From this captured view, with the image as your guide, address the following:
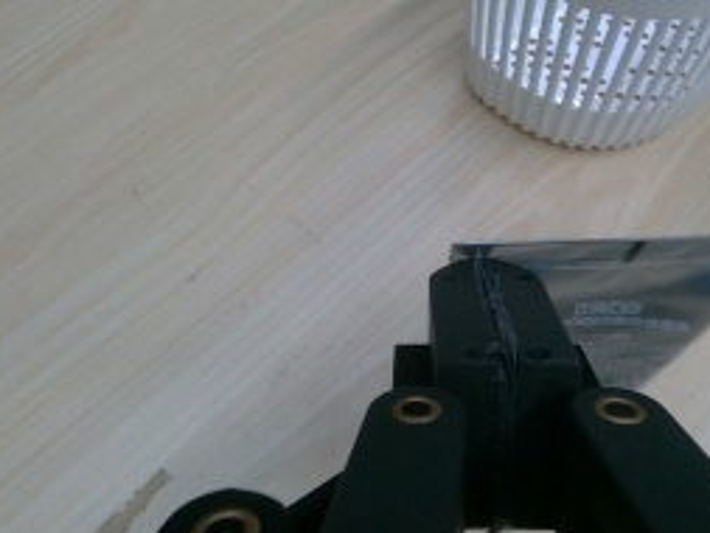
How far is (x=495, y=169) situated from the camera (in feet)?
0.904

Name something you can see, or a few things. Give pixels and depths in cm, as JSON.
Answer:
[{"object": "basket", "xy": [630, 29], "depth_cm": 21.0}]

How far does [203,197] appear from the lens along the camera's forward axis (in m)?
0.281

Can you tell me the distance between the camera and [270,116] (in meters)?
0.299

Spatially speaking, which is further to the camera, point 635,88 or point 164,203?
point 164,203

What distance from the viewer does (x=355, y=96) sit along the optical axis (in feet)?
0.989

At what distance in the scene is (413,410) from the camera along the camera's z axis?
0.074m

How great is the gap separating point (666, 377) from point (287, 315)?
0.153 metres

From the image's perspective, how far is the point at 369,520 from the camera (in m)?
0.055

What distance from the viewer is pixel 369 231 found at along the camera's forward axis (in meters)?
0.267

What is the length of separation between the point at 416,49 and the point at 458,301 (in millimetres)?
248

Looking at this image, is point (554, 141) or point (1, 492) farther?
point (554, 141)

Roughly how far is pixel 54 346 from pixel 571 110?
23.3 centimetres

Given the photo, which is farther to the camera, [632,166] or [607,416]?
[632,166]

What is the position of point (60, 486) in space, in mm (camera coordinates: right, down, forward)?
(-105, 79, 230)

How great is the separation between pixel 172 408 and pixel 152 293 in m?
0.051

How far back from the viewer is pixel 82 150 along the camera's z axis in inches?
11.78

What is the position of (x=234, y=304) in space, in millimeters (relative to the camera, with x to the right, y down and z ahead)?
(-49, 16, 257)
